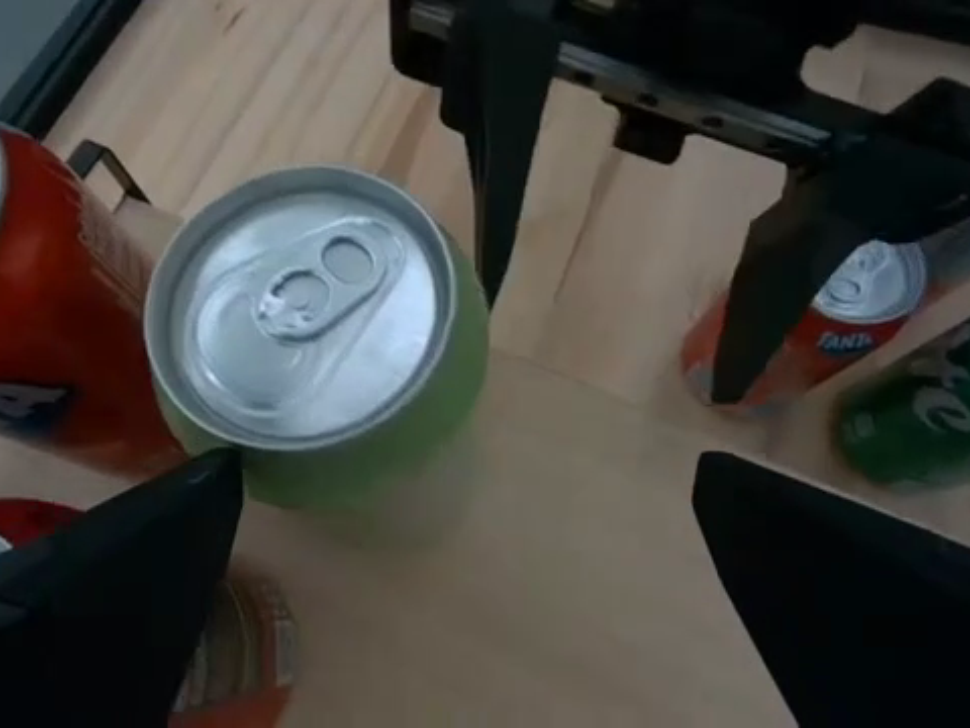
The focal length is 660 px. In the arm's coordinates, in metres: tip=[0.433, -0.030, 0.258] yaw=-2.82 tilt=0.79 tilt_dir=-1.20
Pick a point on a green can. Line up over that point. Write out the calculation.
Green can: pixel (946, 423)
Spot straight below the gripper: (468, 573)
Error right in the image: about 0.205 m
Error up in the image: about 0.064 m
Image right, in the arm's axes = (cos(yaw), sin(yaw)) = (cos(-2.82), sin(-2.82)) = (-0.949, -0.316)
Image up, in the arm's axes = (-sin(yaw), cos(yaw)) = (0.316, -0.949)
Move = error right * image right + error up * image up = 0.205 * (-0.949, -0.316) + 0.064 * (0.316, -0.949) = (-0.174, -0.126) m
Goal = tip + move = (0.433, -0.030) + (-0.174, -0.126) = (0.259, -0.156) m
Distance to move = sqrt((-0.174)^2 + (-0.126)^2) = 0.215 m
Lined up to begin with (within 0.02 m)? 0.215 >= 0.02, so no
